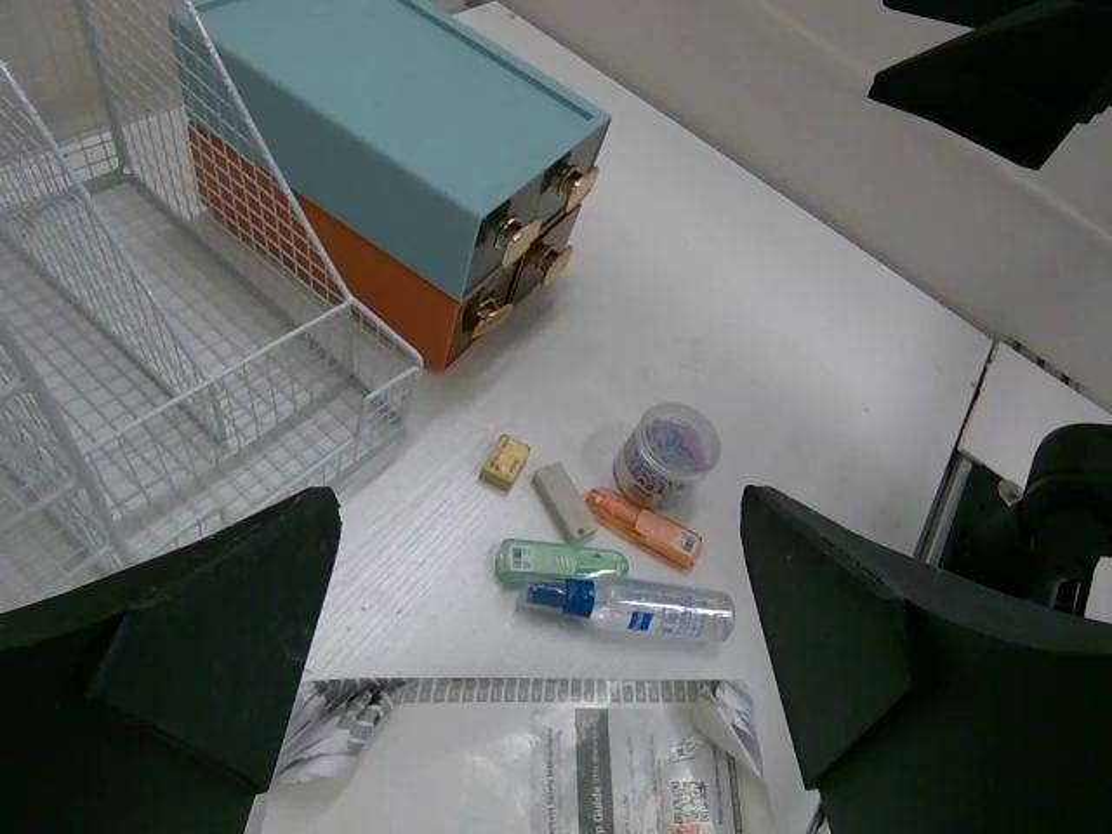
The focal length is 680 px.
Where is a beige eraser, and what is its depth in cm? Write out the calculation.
Position in the image: (565, 497)
Edge pixels: (543, 467), (587, 541)
Apparent size = √((587 − 543)² + (541 − 467)²) = 86 px
Real size ≈ 5.7 cm
Depth = focal length × real size ÷ apparent size = 680 × 5.7 ÷ 86 = 45.1 cm
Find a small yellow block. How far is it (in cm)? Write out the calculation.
Position in the image: (506, 459)
Edge pixels: (491, 484), (519, 440)
Apparent size = √((519 − 491)² + (484 − 440)²) = 52 px
Real size ≈ 3.6 cm
Depth = focal length × real size ÷ apparent size = 680 × 3.6 ÷ 52 = 47.1 cm
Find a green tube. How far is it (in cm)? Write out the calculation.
Position in the image: (560, 560)
Edge pixels: (496, 563), (628, 563)
Apparent size = 628 − 496 = 132 px
Real size ≈ 8.7 cm
Depth = focal length × real size ÷ apparent size = 680 × 8.7 ÷ 132 = 44.8 cm
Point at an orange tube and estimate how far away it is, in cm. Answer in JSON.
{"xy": [643, 527], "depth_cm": 45.9}
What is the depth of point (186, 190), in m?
0.519
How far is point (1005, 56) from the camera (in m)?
0.275
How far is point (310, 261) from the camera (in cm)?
47.7
